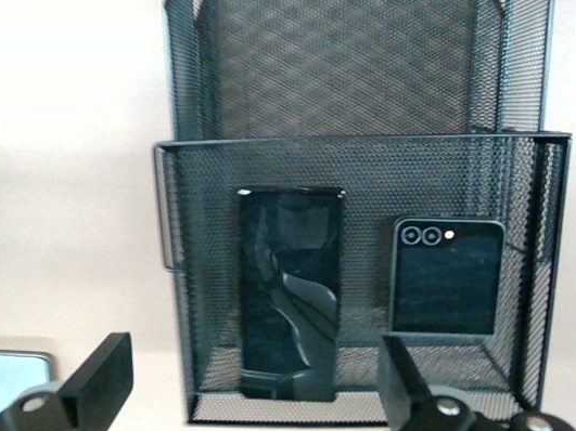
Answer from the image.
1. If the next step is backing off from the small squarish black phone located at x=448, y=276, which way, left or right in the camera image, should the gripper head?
left
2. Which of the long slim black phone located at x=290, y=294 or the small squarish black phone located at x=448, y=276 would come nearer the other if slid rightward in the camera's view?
the long slim black phone
